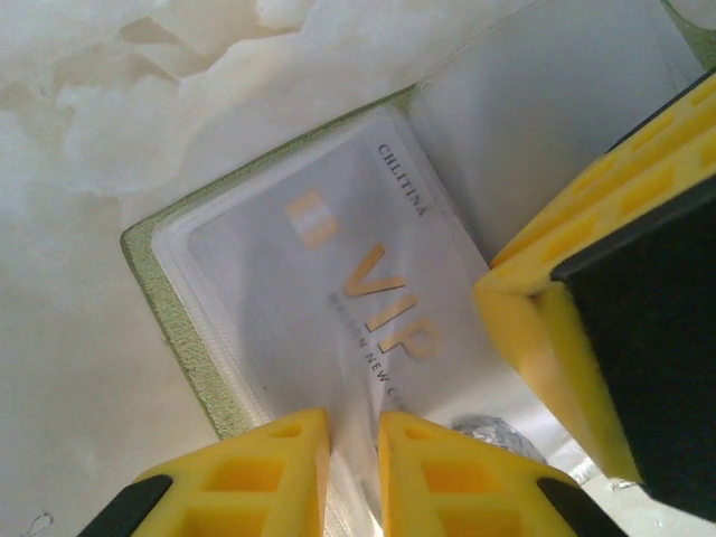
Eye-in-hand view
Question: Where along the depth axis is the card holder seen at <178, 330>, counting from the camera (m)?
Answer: 0.105 meters.

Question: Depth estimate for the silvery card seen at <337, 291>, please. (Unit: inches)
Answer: 3.8 inches.

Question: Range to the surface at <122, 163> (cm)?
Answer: 10.9 centimeters.

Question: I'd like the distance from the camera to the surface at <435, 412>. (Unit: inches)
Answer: 3.8 inches.

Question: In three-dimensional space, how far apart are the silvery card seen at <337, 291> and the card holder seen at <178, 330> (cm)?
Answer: 4.0 centimeters.

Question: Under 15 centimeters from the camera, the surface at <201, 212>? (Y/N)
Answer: Y.

